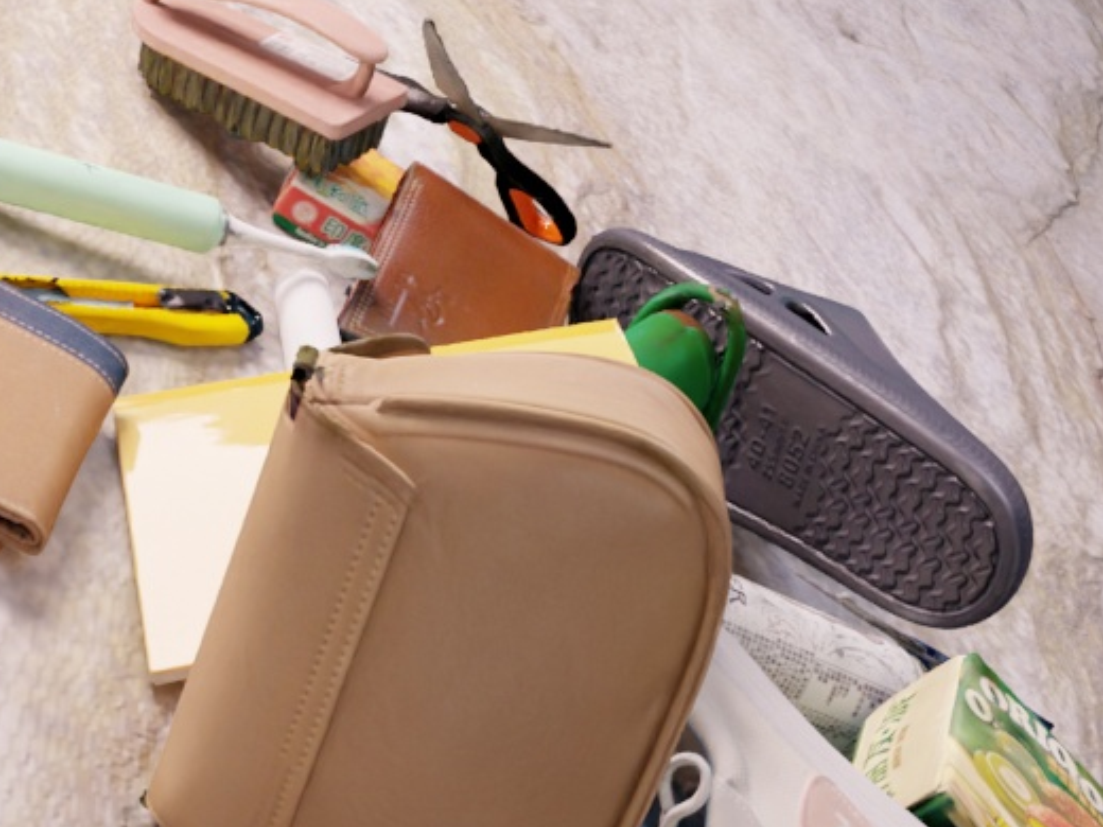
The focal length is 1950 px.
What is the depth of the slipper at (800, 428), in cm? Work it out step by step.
Opposite edges: (607, 229), (982, 622)
Real span parallel to the image plane ≈ 25.5 cm
Span in pixels = √((982 - 607)² + (622 - 229)²) = 543 px
Depth = focal length · real span / span in pixels = 1950 · 25.5 / 543 = 91.6 cm
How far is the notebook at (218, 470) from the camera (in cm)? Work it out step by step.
Opposite edges: (119, 466), (715, 373)
Real span parallel to the image plane ≈ 22.4 cm
Span in pixels = √((715 - 119)² + (466 - 373)²) = 603 px
Depth = focal length · real span / span in pixels = 1950 · 22.4 / 603 = 72.4 cm
